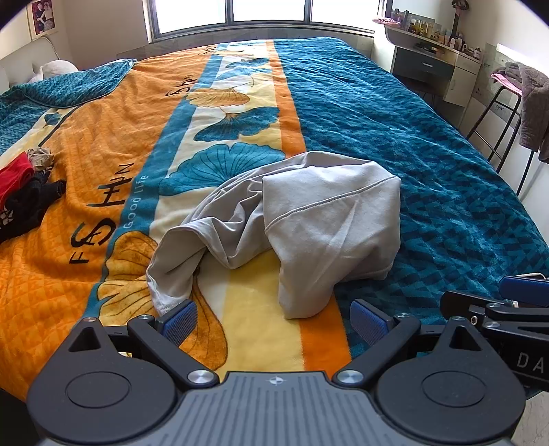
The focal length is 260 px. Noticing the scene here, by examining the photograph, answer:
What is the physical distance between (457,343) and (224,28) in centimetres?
227.0

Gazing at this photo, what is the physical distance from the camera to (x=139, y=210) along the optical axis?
1.180ft

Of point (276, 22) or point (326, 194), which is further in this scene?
point (276, 22)

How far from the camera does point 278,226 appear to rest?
10.42 inches

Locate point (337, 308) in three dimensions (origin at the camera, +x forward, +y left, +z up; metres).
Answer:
(0.249, -0.061, -0.069)

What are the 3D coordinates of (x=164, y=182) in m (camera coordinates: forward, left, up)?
(0.385, 0.187, 0.097)

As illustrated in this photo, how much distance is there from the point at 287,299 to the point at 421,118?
562 mm

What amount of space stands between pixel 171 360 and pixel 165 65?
54.04 inches

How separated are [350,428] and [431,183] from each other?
0.458m

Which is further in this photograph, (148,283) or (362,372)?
(148,283)

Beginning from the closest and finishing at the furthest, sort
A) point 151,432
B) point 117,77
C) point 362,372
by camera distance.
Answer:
point 151,432
point 362,372
point 117,77

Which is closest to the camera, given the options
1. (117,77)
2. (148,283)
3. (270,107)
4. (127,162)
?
(148,283)

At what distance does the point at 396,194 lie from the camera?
0.852 feet

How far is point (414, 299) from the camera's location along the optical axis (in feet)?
0.809

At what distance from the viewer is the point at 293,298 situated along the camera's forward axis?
0.239 meters

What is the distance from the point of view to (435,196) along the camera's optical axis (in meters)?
0.360

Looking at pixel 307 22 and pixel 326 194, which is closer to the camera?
pixel 326 194

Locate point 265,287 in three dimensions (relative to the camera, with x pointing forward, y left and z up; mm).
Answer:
(276, 14, -51)

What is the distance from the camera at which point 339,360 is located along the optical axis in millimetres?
201

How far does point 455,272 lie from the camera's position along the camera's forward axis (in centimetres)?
27.0

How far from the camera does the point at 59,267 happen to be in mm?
282

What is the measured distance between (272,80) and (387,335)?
820 millimetres
